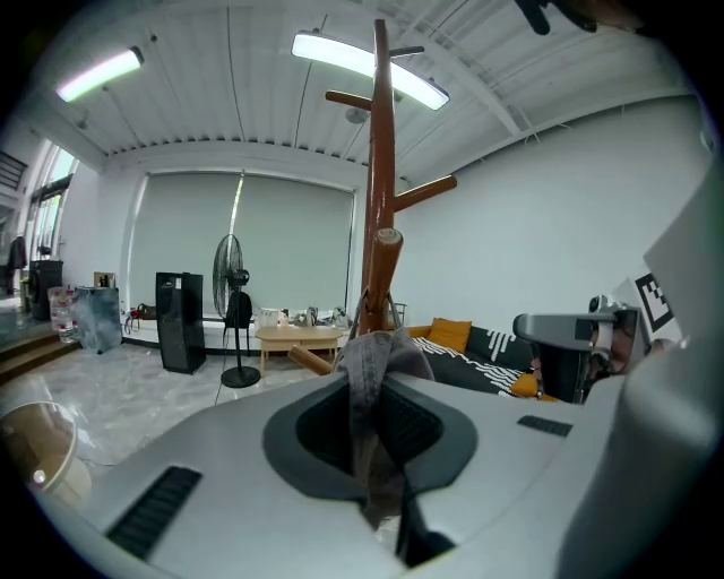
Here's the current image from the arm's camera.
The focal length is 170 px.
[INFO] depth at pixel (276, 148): 72.5 in
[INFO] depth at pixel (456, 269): 81.8 in
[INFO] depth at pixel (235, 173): 73.2 in
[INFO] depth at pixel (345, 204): 102.4 in
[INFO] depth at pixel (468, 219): 74.8 in
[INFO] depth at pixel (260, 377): 59.8 in
